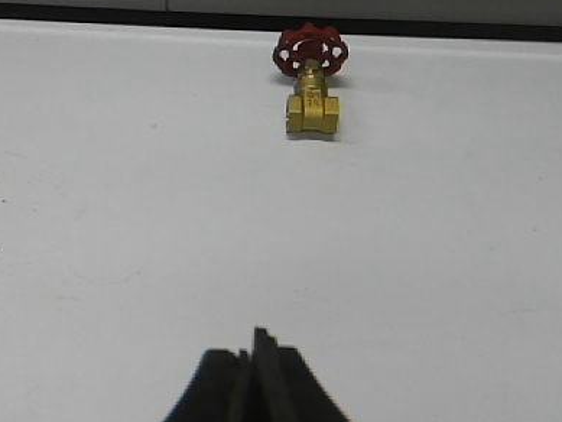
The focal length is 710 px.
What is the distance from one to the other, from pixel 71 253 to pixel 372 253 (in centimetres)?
17.3

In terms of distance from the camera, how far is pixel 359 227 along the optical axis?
427 millimetres

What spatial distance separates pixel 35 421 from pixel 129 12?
1.116 ft

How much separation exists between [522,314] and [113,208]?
241mm

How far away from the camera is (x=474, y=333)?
15.04 inches

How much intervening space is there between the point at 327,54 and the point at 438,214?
14.1cm

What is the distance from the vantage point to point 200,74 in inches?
20.29

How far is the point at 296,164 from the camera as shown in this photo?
1.511 feet

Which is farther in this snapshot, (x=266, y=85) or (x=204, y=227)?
(x=266, y=85)

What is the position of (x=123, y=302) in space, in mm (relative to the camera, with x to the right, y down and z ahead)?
(-85, 50, 378)

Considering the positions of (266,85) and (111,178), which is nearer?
(111,178)

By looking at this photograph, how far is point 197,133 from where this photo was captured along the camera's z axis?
1.553ft

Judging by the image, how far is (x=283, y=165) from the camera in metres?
0.46

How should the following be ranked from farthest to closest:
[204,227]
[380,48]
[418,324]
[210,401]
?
[380,48]
[204,227]
[418,324]
[210,401]

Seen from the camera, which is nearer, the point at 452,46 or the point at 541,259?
the point at 541,259

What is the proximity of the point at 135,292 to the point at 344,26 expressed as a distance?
0.968 ft

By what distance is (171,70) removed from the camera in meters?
0.52

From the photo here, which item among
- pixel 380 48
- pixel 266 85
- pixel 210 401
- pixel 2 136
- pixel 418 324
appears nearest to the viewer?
pixel 210 401

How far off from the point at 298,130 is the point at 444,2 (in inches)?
6.61

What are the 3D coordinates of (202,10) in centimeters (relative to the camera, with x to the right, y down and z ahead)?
(-6.1, -15.5, 55.4)

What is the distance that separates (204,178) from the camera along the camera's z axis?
1.462ft

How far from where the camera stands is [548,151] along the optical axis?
485 millimetres

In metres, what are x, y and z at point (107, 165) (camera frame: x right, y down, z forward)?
(-0.110, -0.029, 0.447)
